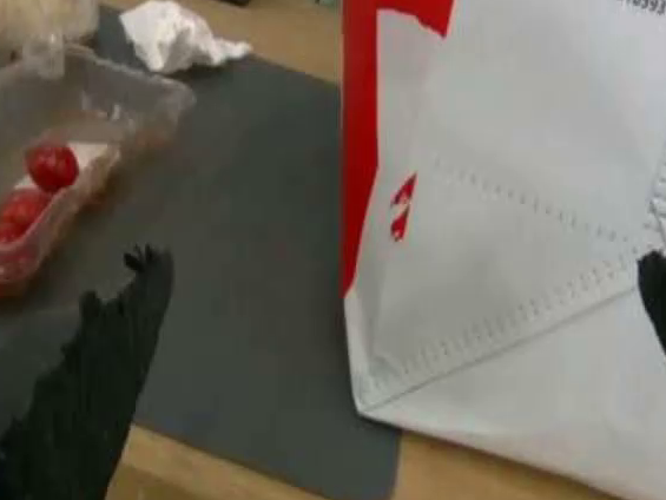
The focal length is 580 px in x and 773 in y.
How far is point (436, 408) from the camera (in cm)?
25.9
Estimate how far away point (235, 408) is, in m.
0.260
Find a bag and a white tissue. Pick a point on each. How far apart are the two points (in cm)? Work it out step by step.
Bag: at (622, 53), depth ≈ 19.3 cm
White tissue: at (171, 38), depth ≈ 46.7 cm
Difference across the image ≈ 26.0 cm
Depth difference = 46.7 − 19.3 = 27.4 cm
Total distance = √(difference across the image² + depth difference²) = √(26.0² + 27.4²) = 37.8 cm
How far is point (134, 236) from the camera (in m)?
0.329
